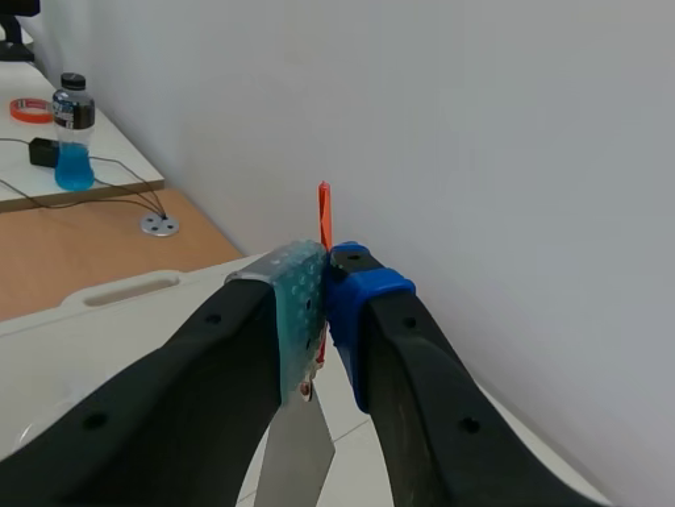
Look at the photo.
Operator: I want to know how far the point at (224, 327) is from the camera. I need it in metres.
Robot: Roughly 0.09 metres.
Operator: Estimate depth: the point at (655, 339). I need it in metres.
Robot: Maybe 0.53 metres.
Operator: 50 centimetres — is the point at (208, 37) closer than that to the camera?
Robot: No.
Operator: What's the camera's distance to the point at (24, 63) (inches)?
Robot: Its depth is about 56 inches.
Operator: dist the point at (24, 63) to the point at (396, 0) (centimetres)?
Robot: approx 121 centimetres
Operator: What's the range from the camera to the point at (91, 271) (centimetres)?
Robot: Close to 90 centimetres.
